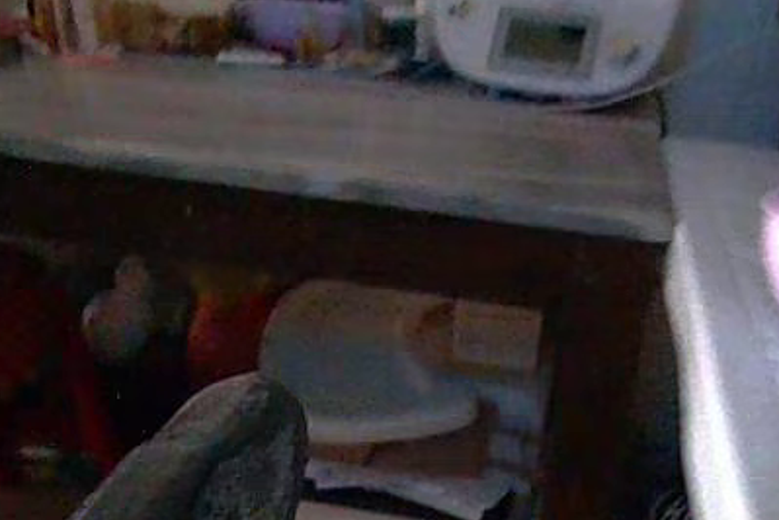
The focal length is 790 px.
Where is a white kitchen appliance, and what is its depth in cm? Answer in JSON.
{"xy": [580, 40], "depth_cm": 85.5}
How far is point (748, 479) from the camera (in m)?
0.273
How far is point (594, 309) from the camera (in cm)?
58.4
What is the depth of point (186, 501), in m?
0.070
